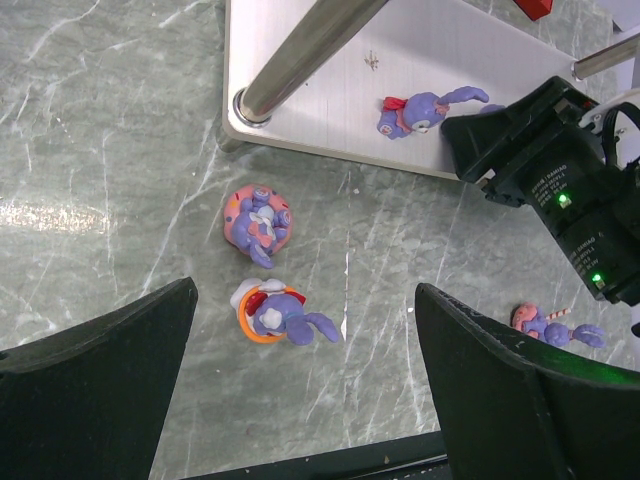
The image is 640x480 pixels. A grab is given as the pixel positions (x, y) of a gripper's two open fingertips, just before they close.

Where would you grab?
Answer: [[243, 181], [274, 259]]

